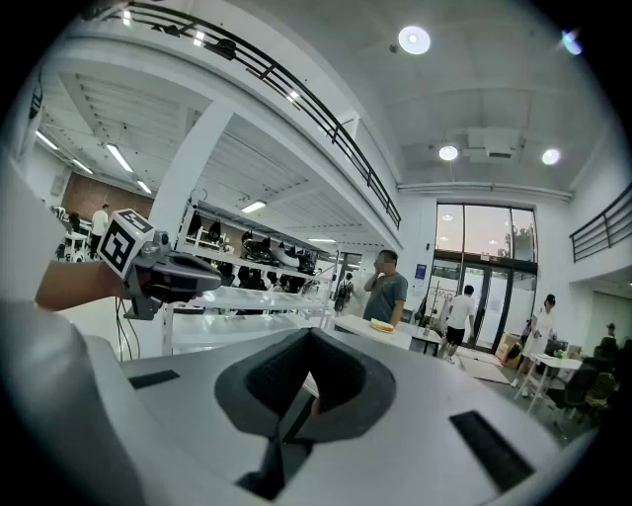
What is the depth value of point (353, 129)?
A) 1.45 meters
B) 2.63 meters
B) 2.63 meters
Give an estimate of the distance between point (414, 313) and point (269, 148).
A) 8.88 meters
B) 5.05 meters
B) 5.05 meters
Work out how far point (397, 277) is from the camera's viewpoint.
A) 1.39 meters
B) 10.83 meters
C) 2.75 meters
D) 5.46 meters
A) 1.39 meters
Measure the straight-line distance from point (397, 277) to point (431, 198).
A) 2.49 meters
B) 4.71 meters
B) 4.71 meters
